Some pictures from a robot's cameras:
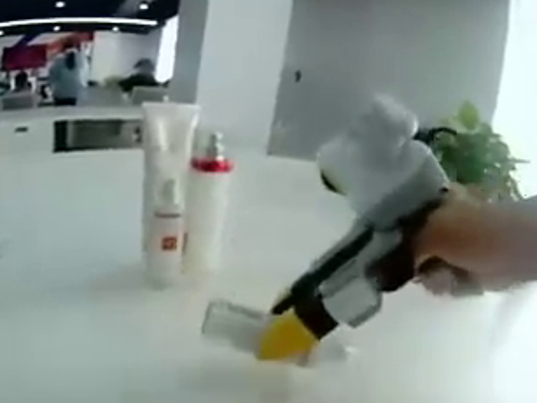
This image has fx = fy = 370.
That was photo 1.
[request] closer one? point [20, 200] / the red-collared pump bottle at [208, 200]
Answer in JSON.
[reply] {"value": "red-collared pump bottle at [208, 200]"}
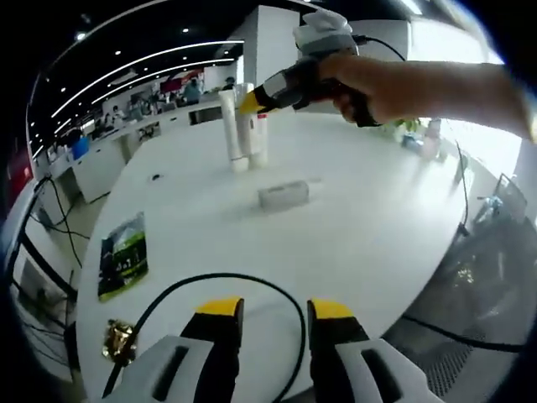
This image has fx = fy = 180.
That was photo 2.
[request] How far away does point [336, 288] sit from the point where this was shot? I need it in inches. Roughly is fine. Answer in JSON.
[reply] {"value_in": 7}
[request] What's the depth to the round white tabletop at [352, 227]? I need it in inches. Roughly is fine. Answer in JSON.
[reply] {"value_in": 10}
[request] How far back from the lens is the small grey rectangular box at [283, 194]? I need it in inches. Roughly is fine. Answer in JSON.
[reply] {"value_in": 11}
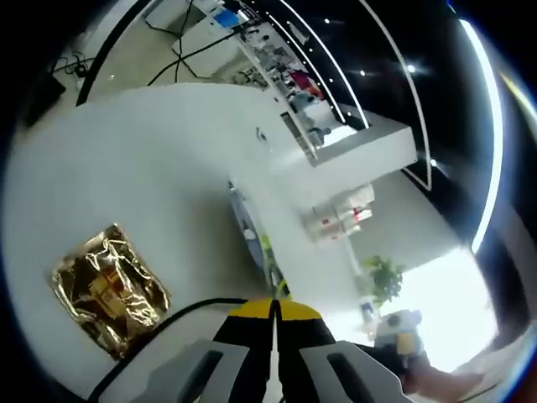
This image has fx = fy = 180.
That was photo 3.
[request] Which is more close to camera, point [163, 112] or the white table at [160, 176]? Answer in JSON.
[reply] {"value": "white table at [160, 176]"}
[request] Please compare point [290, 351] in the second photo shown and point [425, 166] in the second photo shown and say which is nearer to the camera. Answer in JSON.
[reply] {"value": "point [290, 351] in the second photo shown"}
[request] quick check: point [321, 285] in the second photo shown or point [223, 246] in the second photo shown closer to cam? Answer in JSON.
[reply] {"value": "point [321, 285] in the second photo shown"}
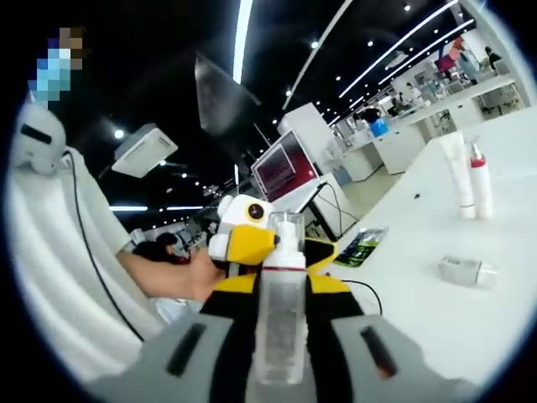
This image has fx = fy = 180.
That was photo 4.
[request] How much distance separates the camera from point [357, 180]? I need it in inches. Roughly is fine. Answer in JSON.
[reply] {"value_in": 154}
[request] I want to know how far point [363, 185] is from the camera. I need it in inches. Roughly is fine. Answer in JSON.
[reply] {"value_in": 135}
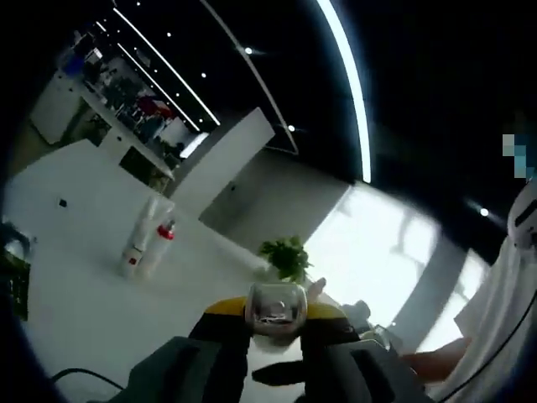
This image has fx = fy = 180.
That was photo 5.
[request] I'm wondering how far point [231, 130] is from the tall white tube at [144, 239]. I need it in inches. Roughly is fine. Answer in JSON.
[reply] {"value_in": 103}
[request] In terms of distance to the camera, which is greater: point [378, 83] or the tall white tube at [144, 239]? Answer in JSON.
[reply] {"value": "point [378, 83]"}
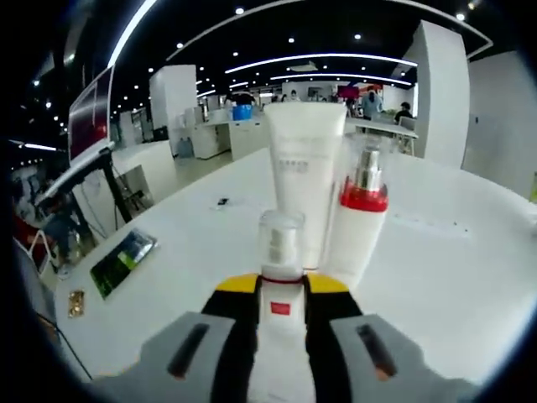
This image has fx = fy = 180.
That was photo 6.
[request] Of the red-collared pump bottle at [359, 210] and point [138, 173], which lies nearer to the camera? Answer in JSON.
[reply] {"value": "red-collared pump bottle at [359, 210]"}
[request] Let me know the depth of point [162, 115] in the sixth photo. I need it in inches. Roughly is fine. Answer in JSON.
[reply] {"value_in": 129}
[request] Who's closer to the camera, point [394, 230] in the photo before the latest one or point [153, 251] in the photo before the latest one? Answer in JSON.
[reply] {"value": "point [153, 251] in the photo before the latest one"}
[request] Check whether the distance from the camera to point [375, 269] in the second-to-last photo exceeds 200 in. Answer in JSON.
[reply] {"value": false}
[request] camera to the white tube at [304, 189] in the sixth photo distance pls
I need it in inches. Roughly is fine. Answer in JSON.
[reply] {"value_in": 5}
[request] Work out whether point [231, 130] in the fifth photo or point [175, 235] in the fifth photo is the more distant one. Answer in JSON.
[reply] {"value": "point [231, 130] in the fifth photo"}
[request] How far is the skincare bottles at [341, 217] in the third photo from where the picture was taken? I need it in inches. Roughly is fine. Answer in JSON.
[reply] {"value_in": 15}
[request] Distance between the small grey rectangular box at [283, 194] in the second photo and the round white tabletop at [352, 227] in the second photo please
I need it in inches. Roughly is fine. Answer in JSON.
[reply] {"value_in": 5}
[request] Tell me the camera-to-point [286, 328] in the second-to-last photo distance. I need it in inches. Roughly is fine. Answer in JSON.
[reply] {"value_in": 3}
